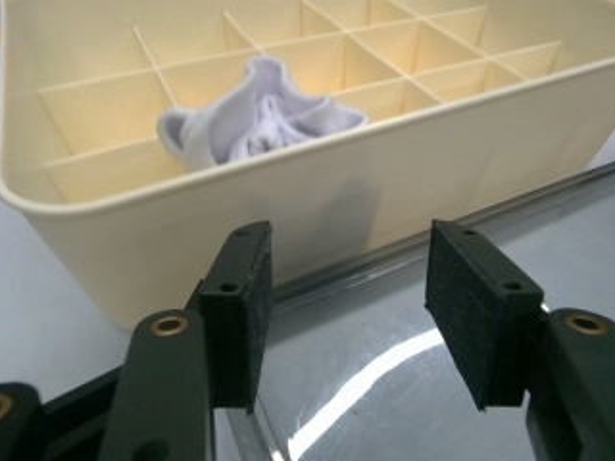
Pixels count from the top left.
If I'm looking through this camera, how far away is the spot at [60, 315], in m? Depth: 0.172 m.
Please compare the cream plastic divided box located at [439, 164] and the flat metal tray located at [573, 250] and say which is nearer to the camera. It's the cream plastic divided box.
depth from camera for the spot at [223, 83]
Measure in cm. 23.9 cm.
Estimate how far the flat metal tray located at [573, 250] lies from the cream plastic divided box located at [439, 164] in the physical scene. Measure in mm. Looks like 91 mm.
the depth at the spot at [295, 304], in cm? 17.6 cm or so.
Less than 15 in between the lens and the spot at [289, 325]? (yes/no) yes
